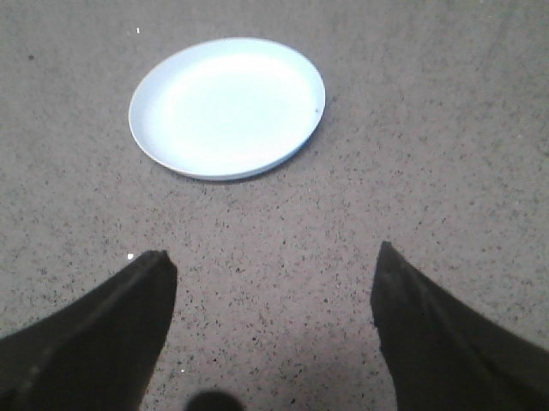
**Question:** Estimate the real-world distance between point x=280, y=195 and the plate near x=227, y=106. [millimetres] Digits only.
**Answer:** 120

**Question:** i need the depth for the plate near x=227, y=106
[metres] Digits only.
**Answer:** 0.414

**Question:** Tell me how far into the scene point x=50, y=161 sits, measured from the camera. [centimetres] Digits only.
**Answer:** 39.0

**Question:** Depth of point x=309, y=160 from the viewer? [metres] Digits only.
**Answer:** 0.368

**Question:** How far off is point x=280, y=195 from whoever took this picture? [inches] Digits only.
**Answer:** 13.7

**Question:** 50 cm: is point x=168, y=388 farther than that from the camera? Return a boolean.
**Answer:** false

